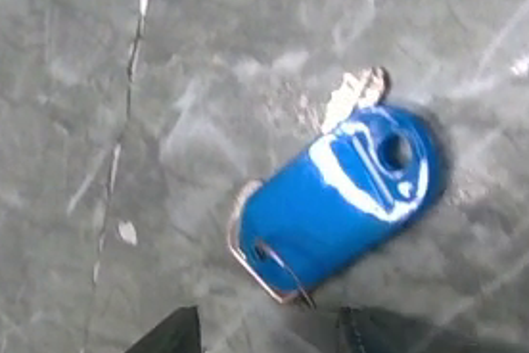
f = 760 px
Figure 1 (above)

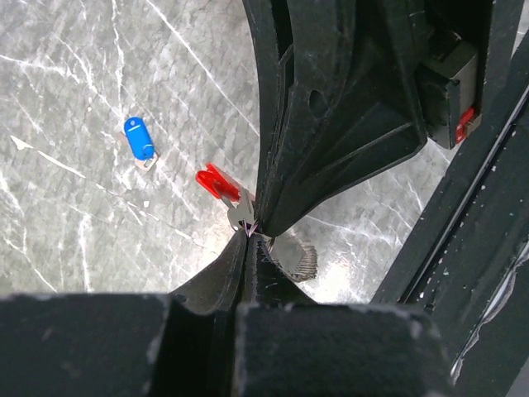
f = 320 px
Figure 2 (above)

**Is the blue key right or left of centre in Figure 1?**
right

